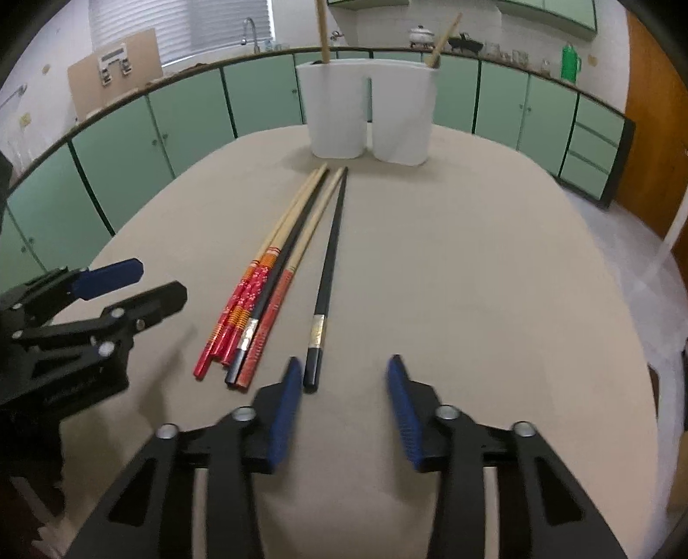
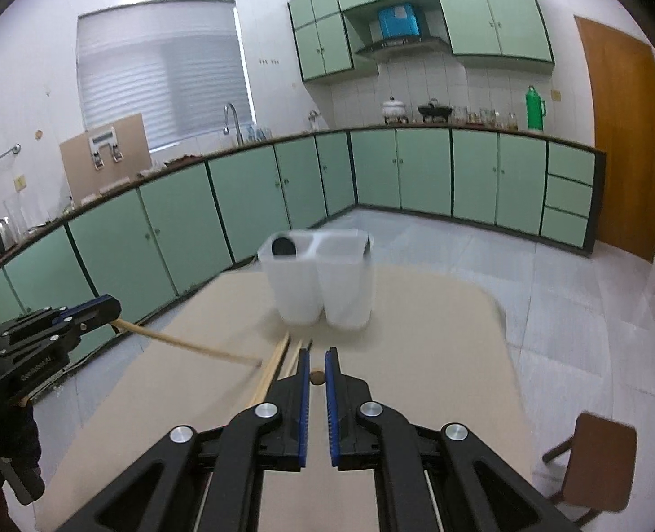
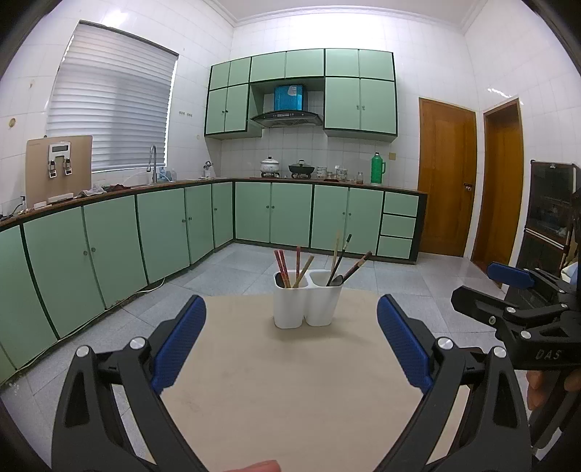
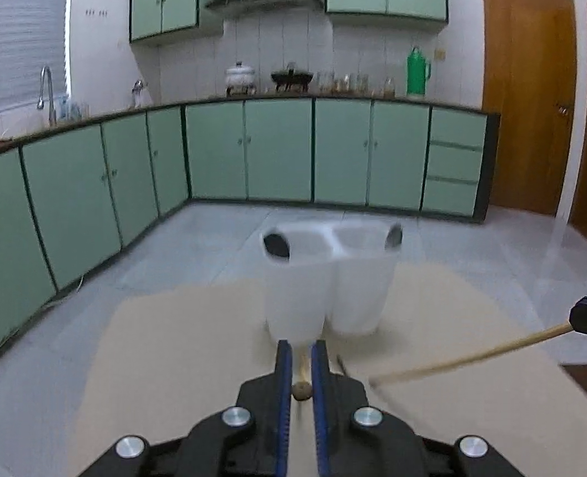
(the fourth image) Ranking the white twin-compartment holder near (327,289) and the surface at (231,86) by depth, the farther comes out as the surface at (231,86).
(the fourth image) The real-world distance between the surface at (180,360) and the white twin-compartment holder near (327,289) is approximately 0.190 m.
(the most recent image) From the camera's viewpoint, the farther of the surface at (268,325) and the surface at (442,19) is the surface at (442,19).
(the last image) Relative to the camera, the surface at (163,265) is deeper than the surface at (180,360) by 1.279 m.
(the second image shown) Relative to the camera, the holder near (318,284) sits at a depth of 0.369 m.
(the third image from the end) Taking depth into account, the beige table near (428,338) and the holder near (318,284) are 0.168 m apart.
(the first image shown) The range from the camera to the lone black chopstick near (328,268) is 0.169 m.
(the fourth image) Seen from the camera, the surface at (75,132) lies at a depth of 1.315 m.
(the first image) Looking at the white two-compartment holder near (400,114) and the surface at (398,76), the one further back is the white two-compartment holder near (400,114).
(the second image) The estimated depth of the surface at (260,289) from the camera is 0.523 m.
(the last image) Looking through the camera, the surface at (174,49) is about 2.593 m away.
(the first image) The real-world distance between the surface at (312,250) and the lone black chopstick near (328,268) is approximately 0.025 m.
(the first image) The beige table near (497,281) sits 0.156 m from the camera.
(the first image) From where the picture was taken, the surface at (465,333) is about 0.132 m away.
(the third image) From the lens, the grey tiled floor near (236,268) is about 2.003 m away.
